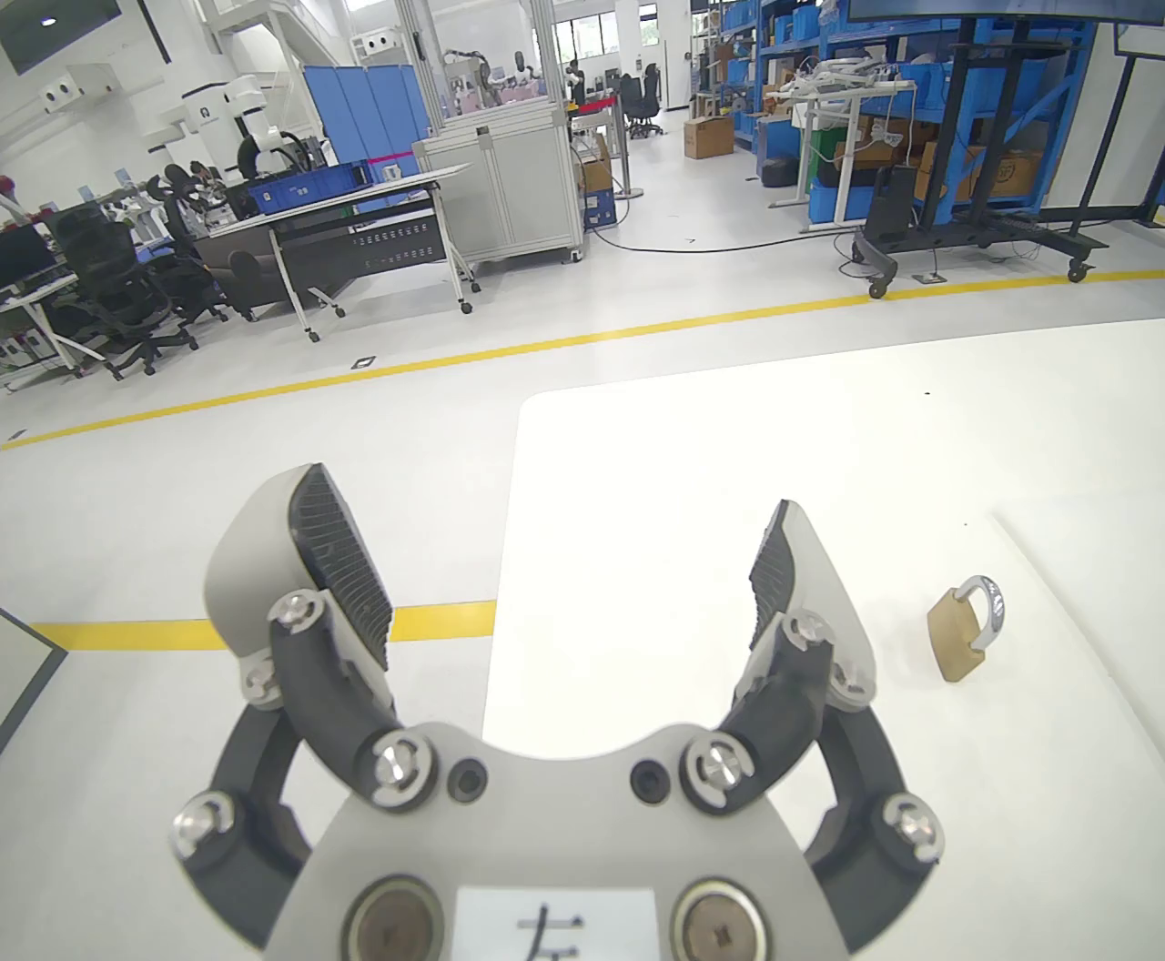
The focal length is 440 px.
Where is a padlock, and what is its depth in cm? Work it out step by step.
Position in the image: (960, 632)
Edge pixels: (937, 602), (988, 647)
Span in the image = √((988 - 937)² + (647 - 602)²) = 68 px
Real span ≈ 3.7 cm
Distance from the camera = focal length · real span / span in the image = 440 · 3.7 / 68 = 23.9 cm
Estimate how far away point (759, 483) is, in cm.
36.8
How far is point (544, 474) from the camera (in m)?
0.42
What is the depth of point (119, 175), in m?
3.57
